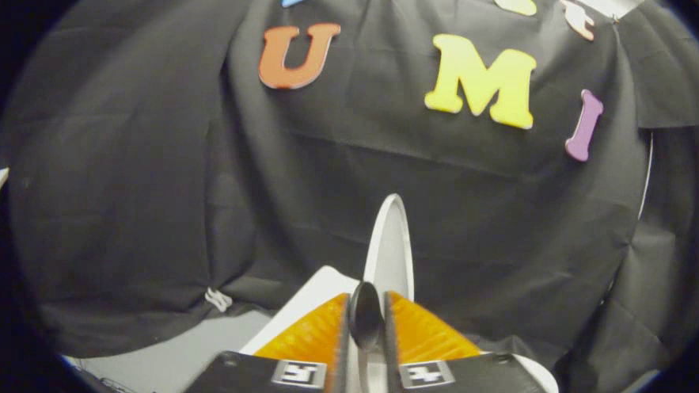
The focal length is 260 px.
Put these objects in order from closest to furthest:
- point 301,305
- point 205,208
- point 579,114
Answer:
point 301,305
point 579,114
point 205,208

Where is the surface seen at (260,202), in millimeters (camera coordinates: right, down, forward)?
(-390, 30, 1063)

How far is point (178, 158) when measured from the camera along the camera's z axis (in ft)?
2.665

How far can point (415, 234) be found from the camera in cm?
94.0

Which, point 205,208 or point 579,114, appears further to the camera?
point 205,208

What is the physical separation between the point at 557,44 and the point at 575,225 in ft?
2.897

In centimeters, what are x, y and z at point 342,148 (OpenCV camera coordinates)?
(-2.8, -20.1, 92.3)

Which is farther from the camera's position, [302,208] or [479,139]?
[302,208]

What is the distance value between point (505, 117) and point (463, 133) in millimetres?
175

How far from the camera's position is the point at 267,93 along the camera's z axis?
92.4cm

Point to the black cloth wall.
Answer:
(127, 166)

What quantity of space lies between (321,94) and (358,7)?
1.562 ft

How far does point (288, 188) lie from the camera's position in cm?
101.4

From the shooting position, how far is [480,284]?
928 millimetres

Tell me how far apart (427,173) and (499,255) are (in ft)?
1.620

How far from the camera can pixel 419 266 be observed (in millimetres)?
971

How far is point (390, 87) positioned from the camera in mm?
820

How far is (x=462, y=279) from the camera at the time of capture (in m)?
0.943
